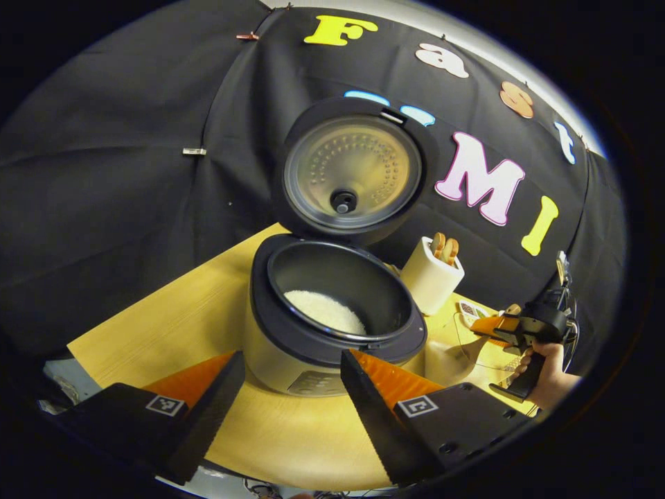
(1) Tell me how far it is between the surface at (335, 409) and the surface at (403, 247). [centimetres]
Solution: 66.5 cm
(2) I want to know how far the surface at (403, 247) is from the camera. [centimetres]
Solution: 79.6 cm
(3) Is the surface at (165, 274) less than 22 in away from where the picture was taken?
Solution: no
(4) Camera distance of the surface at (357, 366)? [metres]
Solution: 0.117 m
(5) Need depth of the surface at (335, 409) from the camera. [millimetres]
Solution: 238 mm
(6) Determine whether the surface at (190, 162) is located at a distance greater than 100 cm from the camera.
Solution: no
